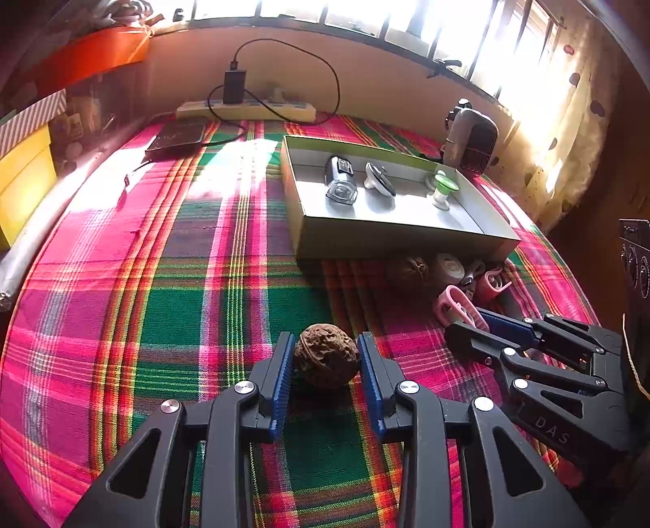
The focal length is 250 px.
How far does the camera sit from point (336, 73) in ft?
1.375

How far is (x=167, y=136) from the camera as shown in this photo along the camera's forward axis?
250 millimetres

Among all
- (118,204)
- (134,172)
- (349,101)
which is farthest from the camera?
(349,101)

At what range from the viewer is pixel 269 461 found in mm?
88

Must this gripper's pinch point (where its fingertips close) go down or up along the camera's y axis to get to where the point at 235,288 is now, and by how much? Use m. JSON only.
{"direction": "up", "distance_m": 0.027}

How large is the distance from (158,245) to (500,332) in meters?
0.249

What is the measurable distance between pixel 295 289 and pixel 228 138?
268 millimetres

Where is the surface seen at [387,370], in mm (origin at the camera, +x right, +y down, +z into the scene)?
(24, 36, 89)

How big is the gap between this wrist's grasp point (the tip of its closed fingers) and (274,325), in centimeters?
2.9

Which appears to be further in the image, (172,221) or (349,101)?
(349,101)

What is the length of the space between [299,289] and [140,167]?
244mm

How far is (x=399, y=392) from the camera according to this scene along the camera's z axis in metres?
0.075

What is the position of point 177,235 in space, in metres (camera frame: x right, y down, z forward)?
(-0.109, -0.030, 0.161)

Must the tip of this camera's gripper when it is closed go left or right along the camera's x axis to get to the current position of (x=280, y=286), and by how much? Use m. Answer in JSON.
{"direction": "left", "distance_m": 0.027}

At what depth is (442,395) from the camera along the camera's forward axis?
125 mm

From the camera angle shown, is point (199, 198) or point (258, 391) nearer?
point (258, 391)

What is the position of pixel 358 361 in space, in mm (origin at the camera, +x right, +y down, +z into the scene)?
(15, 38, 107)

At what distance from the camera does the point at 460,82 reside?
0.444 m

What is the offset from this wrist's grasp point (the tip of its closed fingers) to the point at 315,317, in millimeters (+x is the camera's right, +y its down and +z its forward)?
(-6, -11, 14)

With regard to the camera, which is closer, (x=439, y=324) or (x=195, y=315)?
(x=195, y=315)

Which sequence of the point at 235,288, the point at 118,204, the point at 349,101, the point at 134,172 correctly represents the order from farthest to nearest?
1. the point at 349,101
2. the point at 134,172
3. the point at 118,204
4. the point at 235,288

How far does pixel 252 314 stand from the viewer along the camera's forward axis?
13.6 centimetres

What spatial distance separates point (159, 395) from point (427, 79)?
0.731 meters

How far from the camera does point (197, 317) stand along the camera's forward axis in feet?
0.416

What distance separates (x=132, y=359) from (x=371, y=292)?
6.02 inches

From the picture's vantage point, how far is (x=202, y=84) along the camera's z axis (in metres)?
0.365

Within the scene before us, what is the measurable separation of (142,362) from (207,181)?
7.00 inches
